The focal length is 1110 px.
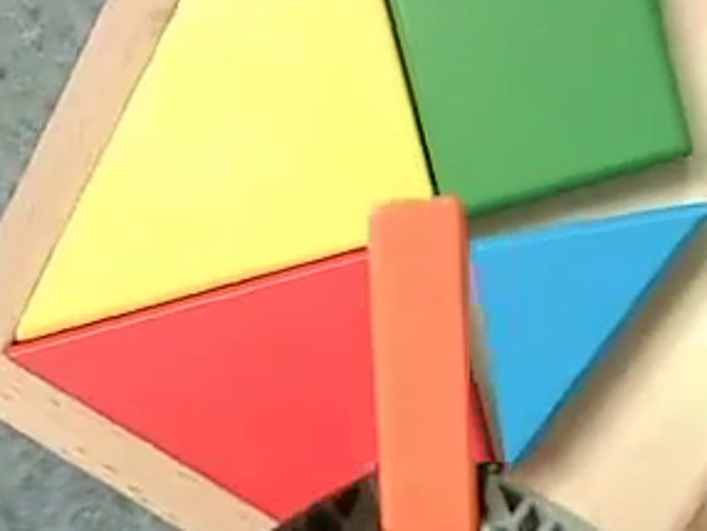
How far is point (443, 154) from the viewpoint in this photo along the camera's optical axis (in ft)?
0.518

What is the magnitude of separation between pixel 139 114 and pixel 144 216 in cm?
1.5

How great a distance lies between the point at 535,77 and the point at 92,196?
68mm

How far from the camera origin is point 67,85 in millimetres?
181

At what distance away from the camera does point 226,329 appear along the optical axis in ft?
0.550

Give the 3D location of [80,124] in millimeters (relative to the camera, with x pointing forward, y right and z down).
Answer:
(173, -40, -21)

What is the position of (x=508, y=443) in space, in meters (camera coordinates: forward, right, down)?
(0.158, 0.022, 0.026)

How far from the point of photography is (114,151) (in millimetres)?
171

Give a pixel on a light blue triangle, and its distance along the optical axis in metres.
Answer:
(569,280), 0.154 metres

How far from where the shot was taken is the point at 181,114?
0.551ft

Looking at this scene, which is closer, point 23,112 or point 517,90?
point 517,90

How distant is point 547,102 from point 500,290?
0.027 metres

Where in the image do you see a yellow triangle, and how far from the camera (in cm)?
(253, 97), 16.5 cm

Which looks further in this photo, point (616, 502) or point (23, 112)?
point (23, 112)

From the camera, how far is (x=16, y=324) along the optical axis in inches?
6.92

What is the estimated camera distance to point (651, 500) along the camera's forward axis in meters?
0.158

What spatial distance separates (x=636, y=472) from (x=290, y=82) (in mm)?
75

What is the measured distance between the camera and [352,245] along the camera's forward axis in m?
0.162

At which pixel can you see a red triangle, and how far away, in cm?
[236, 393], 16.8 cm

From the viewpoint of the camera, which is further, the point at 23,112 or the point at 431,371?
the point at 23,112

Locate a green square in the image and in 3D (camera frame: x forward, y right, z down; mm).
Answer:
(542, 53), at (154, 26, -29)
